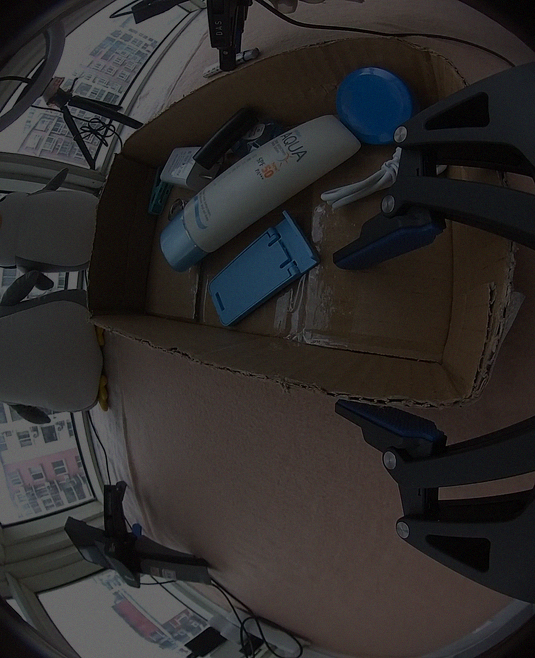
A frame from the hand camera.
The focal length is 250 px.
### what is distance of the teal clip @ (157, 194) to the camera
approx. 190 millimeters

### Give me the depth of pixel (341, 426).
approx. 136 millimeters

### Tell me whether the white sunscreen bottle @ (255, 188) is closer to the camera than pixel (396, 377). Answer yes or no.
no

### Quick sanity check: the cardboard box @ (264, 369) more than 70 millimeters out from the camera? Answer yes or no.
yes

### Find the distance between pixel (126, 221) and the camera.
approx. 187 millimeters

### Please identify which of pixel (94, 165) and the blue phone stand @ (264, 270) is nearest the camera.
the blue phone stand @ (264, 270)

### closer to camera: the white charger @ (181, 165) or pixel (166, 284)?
the white charger @ (181, 165)

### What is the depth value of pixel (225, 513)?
approx. 190 millimeters

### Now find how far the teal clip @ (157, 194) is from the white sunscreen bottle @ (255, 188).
approx. 130 millimeters

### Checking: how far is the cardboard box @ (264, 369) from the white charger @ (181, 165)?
approx. 171 millimeters

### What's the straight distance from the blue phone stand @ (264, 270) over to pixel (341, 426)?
approx. 101 millimeters

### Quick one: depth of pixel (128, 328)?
approx. 144 millimeters

